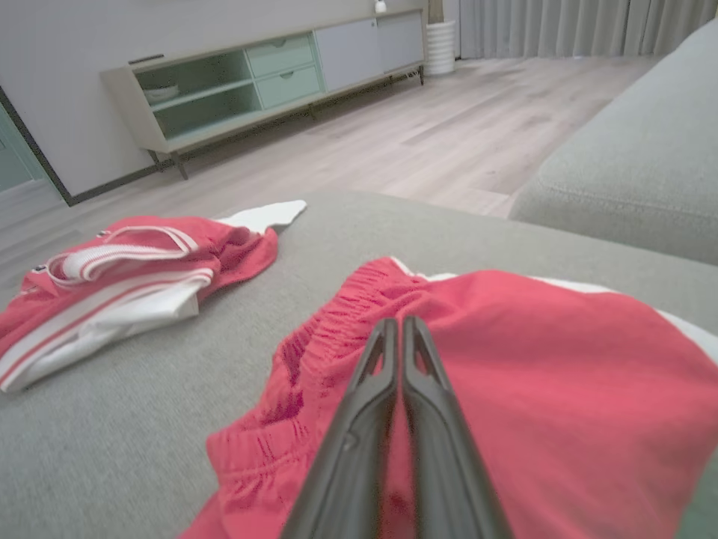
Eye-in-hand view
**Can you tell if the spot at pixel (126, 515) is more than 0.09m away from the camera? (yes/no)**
yes

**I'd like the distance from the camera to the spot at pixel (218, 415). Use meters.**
0.192

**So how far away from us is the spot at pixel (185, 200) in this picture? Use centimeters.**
168.6

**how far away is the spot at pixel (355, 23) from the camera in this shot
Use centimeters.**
236.4

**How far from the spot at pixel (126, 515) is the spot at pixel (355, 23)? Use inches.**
107.4

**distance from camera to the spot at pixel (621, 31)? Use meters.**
2.704

